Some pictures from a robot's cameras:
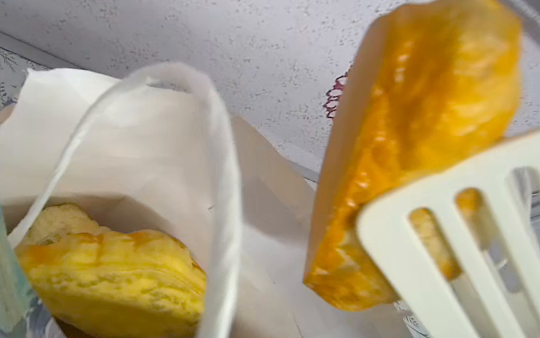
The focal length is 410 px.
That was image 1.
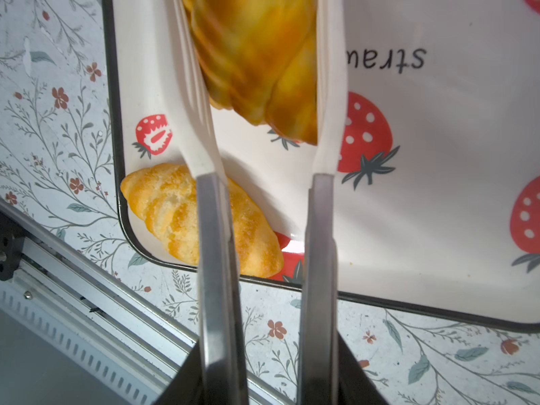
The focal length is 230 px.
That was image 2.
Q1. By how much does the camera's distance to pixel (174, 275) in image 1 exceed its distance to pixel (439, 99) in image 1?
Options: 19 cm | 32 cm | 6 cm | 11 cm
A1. 11 cm

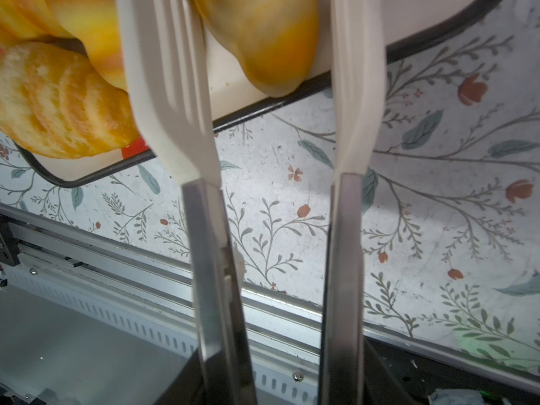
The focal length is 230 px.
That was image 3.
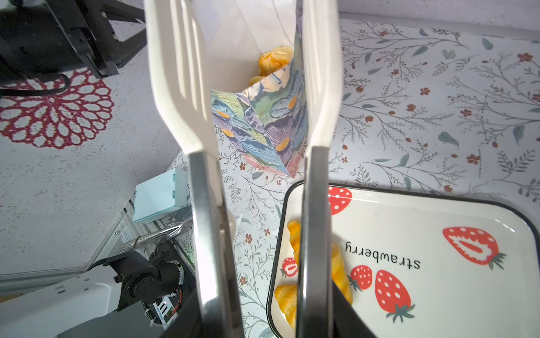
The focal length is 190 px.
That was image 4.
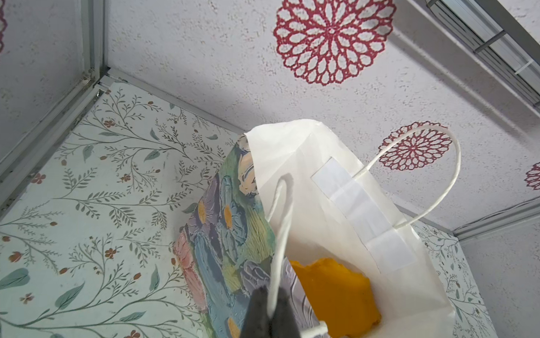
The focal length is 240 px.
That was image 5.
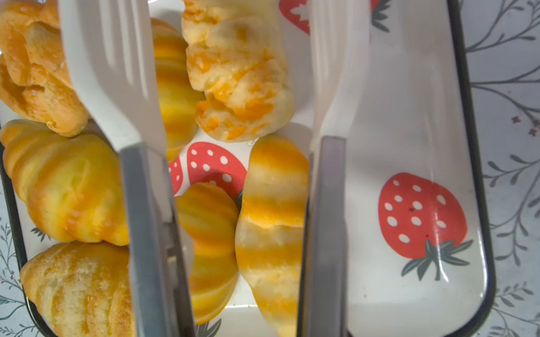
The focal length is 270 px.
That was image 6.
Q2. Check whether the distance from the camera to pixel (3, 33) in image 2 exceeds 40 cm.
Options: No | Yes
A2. No

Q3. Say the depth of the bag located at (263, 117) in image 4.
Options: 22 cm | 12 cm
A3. 22 cm

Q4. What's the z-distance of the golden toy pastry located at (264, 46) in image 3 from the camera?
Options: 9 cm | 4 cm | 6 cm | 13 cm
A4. 9 cm

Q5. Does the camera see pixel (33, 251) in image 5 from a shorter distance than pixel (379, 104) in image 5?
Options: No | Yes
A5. Yes

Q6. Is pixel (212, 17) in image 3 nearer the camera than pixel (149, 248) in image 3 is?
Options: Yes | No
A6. Yes

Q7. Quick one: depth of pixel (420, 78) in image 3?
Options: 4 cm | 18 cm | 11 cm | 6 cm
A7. 11 cm

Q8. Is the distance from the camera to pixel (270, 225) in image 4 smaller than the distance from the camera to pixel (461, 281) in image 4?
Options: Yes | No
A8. No

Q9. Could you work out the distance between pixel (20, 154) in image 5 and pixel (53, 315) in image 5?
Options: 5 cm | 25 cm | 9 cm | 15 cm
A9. 25 cm

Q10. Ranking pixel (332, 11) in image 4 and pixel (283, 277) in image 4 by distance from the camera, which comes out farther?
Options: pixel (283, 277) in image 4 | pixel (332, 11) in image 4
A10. pixel (283, 277) in image 4

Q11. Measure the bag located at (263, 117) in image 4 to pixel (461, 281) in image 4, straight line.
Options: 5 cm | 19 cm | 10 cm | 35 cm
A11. 35 cm

